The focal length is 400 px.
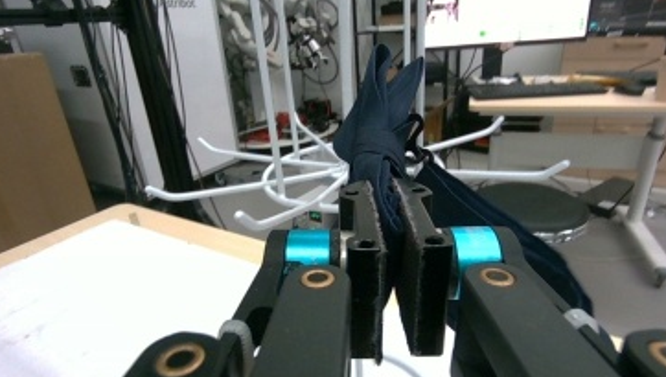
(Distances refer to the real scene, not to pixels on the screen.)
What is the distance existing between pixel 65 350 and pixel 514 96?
1.351 metres

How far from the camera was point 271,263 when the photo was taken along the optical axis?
3.35 inches

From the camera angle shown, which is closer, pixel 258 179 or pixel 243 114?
pixel 258 179

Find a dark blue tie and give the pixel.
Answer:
(390, 118)

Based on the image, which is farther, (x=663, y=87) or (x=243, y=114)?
(x=243, y=114)

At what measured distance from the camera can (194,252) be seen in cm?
55.2

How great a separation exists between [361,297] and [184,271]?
0.478 m

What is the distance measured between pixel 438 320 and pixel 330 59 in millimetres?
3439

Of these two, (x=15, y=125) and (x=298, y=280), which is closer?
(x=298, y=280)

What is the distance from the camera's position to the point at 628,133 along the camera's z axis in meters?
1.531

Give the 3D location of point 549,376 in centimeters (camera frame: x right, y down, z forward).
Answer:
(2.7, 2.3, 4.8)

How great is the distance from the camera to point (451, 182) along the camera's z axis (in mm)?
165

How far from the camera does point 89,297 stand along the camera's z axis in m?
0.476

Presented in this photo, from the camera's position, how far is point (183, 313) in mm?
435

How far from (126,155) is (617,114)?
5.041ft

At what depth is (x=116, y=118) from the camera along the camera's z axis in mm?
1327

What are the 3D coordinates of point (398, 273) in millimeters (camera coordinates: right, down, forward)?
(16, 20, 95)

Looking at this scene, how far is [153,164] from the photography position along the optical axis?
1.733 m
